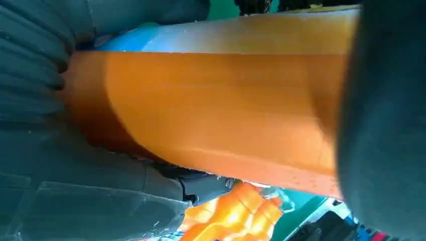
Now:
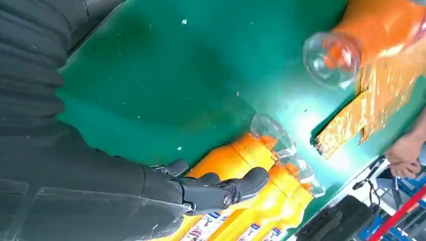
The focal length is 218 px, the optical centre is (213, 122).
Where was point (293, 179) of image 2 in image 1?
[257, 195]
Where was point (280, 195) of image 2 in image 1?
[244, 210]
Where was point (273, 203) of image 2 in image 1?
[236, 219]
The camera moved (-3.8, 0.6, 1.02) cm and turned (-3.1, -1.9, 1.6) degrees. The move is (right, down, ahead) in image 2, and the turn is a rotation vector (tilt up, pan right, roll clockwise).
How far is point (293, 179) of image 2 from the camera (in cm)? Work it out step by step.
Match in image 1: (257, 195)
Lens distortion: small
With the camera's turn undone = (257, 195) rotated by (3.1, 1.9, -1.6) degrees = (266, 181)
Shift in x = 266 - 293 = -27 px
Pixels from centre = 266 - 213 = 53 px
Depth = (focal length * move right - pixels from centre * move ahead) / shift = (218 * (-3.8) - 53 * 1.02) / (-27) = (-828.4 - 54.06) / (-27) = -882.46 / (-27) = 32.7 cm
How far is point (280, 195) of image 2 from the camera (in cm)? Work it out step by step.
Match in image 1: (244, 210)
Lens distortion: small
With the camera's turn undone = (244, 210) rotated by (3.1, 1.9, -1.6) degrees = (253, 196)
Shift in x = 253 - 280 = -27 px
Pixels from centre = 253 - 213 = 40 px
Depth = (focal length * move right - pixels from centre * move ahead) / shift = (218 * (-3.8) - 40 * 1.02) / (-27) = (-828.4 - 40.8) / (-27) = -869.2 / (-27) = 32.2 cm
